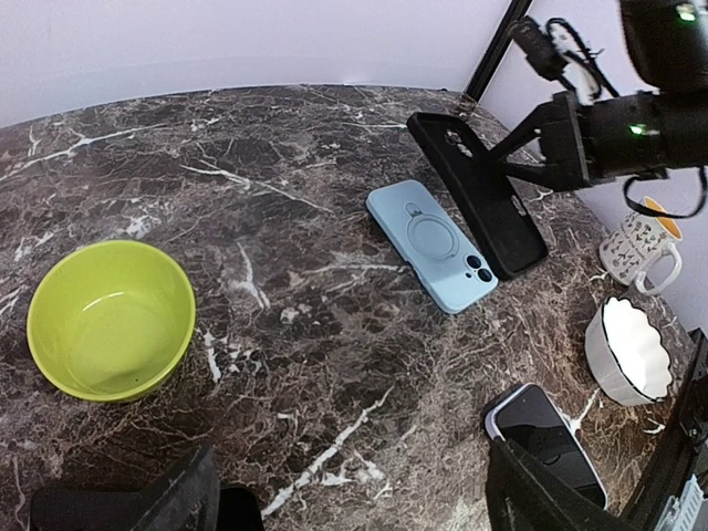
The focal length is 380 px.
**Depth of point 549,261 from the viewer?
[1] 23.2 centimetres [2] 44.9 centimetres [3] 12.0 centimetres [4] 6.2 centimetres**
2

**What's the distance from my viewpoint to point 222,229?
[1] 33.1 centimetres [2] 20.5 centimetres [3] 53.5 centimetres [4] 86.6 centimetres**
1

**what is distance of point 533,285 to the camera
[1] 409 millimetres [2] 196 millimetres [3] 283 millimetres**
1

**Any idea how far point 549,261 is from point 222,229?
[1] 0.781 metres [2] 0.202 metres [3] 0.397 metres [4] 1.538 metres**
3

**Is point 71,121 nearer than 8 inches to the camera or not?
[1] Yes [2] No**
2

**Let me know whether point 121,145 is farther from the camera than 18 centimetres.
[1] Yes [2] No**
1

